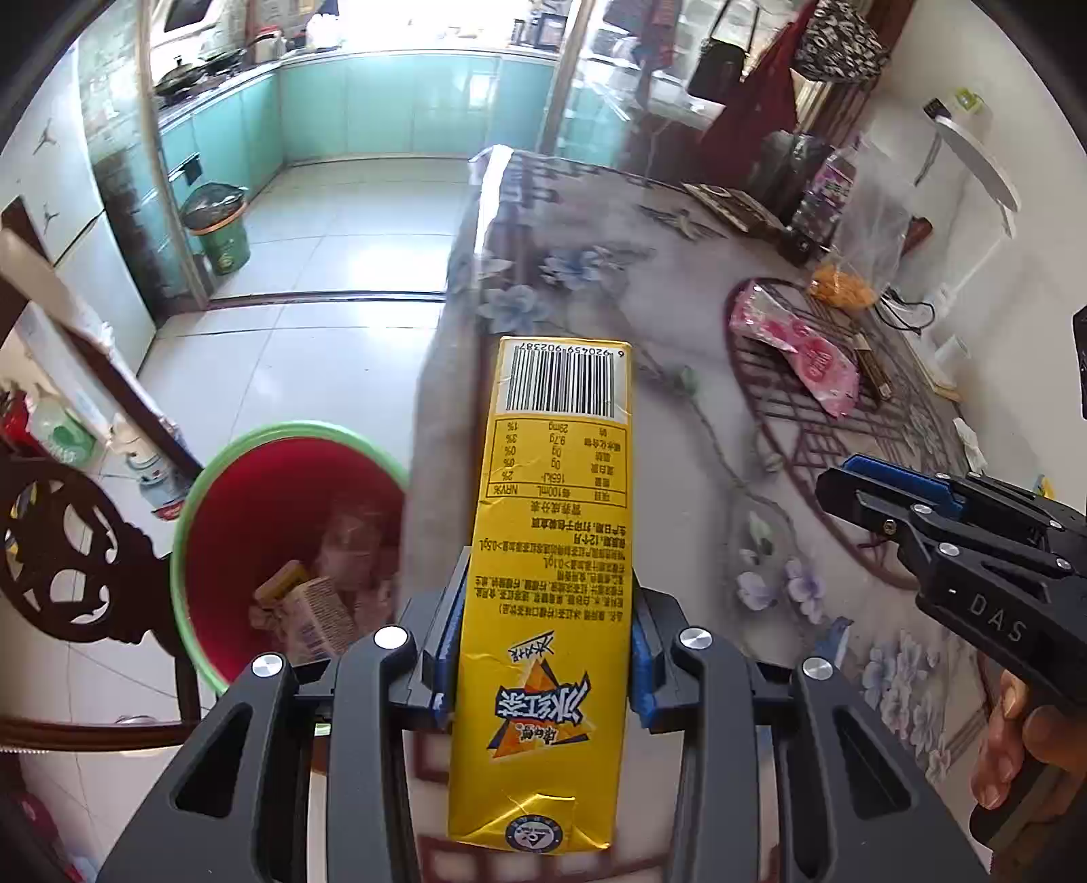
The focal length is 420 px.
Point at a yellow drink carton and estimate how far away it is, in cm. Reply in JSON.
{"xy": [554, 475], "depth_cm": 9.5}
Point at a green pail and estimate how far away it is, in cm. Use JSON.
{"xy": [221, 230], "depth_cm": 108.5}
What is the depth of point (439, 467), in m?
0.25
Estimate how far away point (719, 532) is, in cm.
26.0
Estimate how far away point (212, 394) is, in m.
1.00
